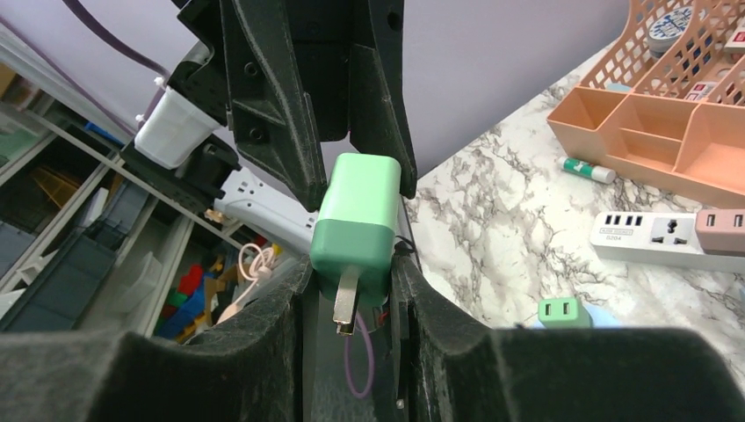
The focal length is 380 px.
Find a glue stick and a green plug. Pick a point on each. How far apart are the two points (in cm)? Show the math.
Glue stick: at (582, 169), depth ≈ 52.9 cm
Green plug: at (562, 312), depth ≈ 38.0 cm
Offset in the image plane ≈ 19.1 cm
Depth offset = 52.9 - 38.0 = 14.9 cm
Straight-line distance = sqrt(offset in the image plane^2 + depth offset^2) = sqrt(19.1^2 + 14.9^2) = 24.2 cm
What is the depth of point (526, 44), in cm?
69.5
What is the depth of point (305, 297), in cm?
10.2
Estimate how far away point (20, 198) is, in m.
2.026
